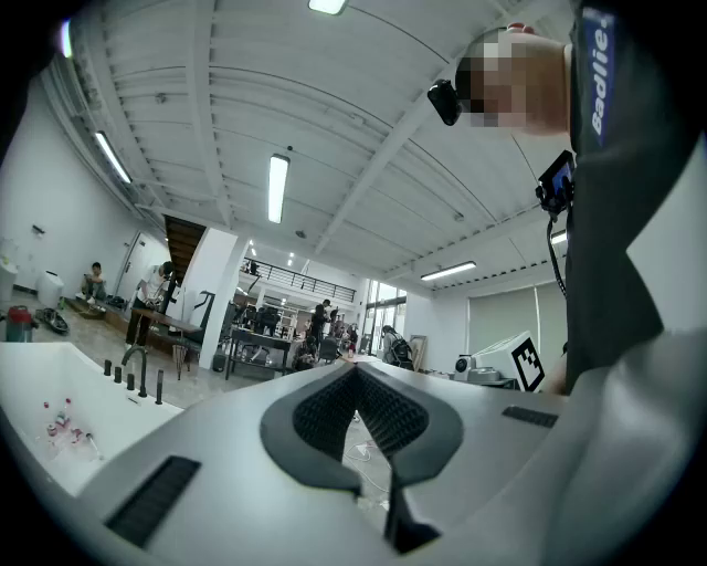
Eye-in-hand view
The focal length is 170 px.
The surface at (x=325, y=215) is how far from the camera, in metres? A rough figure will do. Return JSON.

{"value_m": 2.59}

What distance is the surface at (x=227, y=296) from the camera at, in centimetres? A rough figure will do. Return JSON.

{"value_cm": 274}

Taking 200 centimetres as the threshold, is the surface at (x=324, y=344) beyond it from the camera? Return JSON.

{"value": true}

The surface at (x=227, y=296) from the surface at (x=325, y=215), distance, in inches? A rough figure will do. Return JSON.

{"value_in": 95}

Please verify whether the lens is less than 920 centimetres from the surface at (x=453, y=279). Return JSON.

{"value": true}

